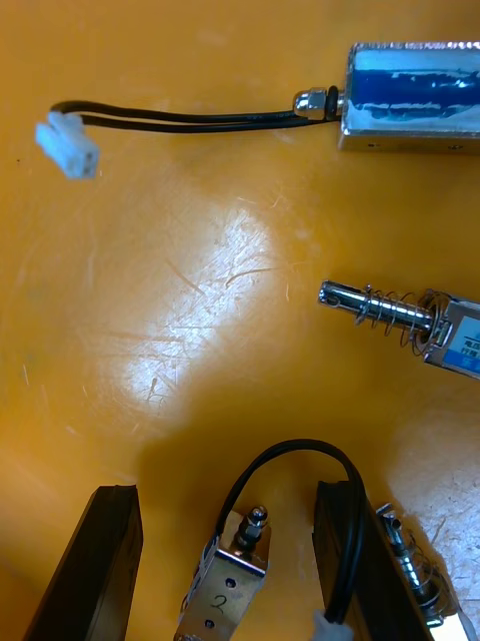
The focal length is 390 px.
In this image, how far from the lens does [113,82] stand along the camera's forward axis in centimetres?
9.4

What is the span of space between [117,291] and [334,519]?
7.6 cm

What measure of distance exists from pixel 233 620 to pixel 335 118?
121 mm

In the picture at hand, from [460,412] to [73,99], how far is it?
0.397 ft

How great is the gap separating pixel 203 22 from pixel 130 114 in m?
0.026

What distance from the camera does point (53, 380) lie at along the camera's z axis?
0.373 ft

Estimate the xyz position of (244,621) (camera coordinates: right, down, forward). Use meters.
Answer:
(0.004, 0.093, 0.117)

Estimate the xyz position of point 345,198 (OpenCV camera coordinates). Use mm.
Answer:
(26, -25, 89)

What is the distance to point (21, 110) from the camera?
0.100 metres

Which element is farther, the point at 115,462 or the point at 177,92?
the point at 115,462

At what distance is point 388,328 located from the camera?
0.091 meters

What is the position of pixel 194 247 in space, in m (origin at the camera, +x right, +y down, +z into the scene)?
(-0.009, -0.016, 0.098)

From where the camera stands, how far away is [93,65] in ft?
0.308

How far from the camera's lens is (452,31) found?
0.078 metres

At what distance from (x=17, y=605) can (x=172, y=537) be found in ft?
0.196

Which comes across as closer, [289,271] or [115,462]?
[289,271]

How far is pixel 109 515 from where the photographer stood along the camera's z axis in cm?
8.9

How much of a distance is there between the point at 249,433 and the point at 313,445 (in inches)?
0.66

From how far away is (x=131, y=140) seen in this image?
96 mm

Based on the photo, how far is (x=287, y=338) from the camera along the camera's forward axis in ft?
0.321
